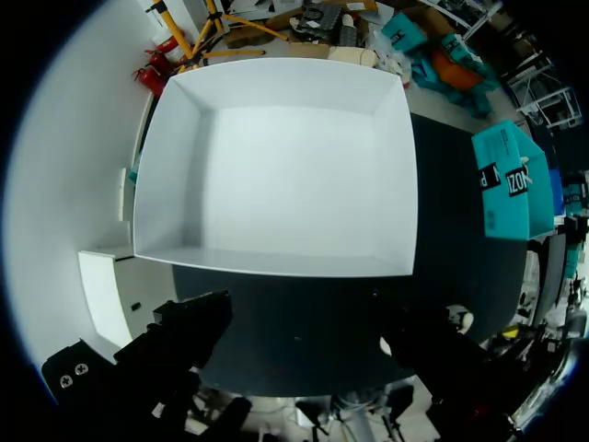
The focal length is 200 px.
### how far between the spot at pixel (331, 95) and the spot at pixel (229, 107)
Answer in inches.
about 8.3 in

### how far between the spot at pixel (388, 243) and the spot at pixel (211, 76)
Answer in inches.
about 15.7 in

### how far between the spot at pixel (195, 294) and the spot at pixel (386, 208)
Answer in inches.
about 15.7 in

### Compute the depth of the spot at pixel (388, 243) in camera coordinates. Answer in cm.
about 27.9 cm

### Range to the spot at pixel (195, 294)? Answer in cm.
about 34.5 cm

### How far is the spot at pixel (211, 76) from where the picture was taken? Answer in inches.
about 8.9 in

